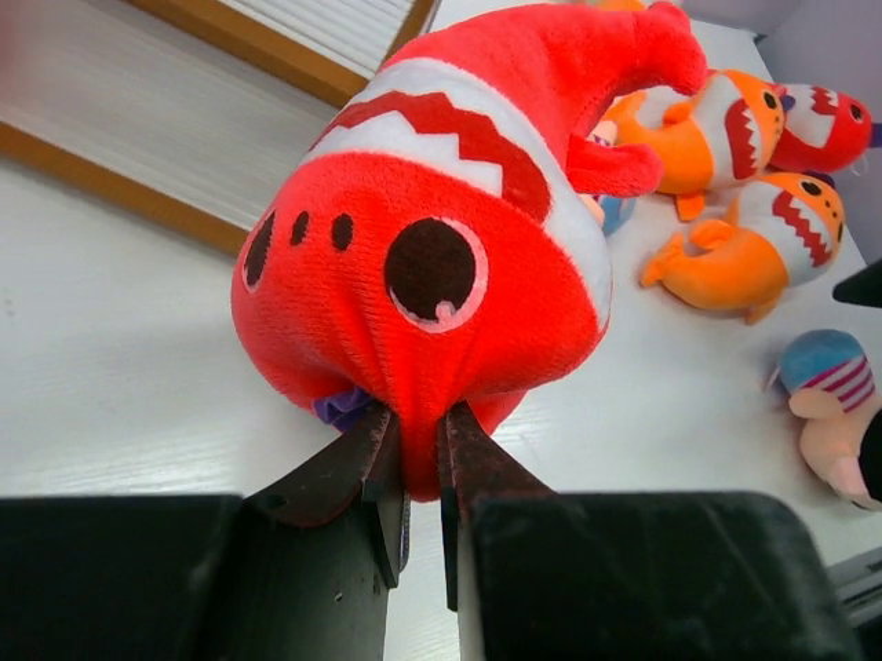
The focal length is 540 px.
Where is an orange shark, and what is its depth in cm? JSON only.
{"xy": [776, 240], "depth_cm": 50.3}
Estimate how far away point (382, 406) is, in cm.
12.4
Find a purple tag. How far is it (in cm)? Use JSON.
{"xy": [341, 409], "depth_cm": 12.8}
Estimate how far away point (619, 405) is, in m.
0.464
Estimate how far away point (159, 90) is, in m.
0.408
